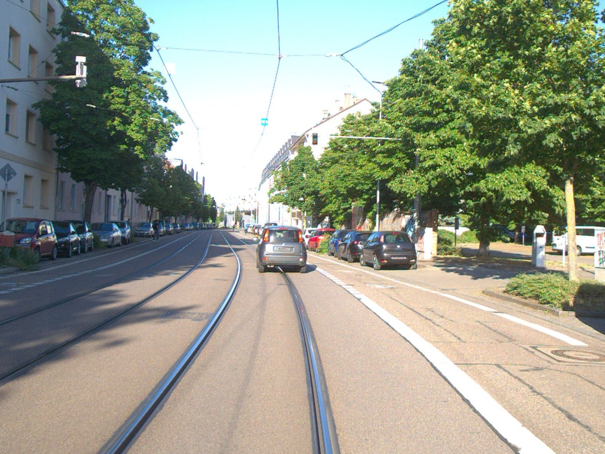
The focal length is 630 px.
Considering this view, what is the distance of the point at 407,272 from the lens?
2267 cm

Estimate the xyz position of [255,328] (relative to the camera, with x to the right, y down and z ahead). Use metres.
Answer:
(-0.72, 1.48, 9.60)

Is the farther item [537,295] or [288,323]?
[537,295]

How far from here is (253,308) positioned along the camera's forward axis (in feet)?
38.6

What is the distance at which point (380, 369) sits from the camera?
6.81 metres

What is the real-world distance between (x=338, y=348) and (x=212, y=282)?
9.22 meters

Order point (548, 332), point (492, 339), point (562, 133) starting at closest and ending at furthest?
point (492, 339) < point (548, 332) < point (562, 133)

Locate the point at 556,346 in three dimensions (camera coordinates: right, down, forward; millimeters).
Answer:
(3392, 1521, 8239)

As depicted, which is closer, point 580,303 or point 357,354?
point 357,354

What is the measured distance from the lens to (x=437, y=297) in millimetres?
14088

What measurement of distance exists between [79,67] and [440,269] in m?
13.9

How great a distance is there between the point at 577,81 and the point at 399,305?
17.4 ft

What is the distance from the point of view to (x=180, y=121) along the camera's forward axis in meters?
37.0

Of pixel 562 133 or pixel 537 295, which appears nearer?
pixel 562 133

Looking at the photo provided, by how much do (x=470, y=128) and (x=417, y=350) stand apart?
6.91 m

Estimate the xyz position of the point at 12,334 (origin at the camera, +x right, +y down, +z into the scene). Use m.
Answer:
(-3.87, 1.36, 8.51)

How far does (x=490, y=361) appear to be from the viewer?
23.2ft

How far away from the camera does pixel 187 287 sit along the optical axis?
15.3 m

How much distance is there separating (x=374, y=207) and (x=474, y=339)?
1290 inches

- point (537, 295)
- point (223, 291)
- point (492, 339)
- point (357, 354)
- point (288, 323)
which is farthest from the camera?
point (223, 291)

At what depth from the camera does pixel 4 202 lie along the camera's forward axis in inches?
1207

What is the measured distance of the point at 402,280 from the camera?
19.4m

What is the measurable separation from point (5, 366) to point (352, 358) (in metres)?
3.74
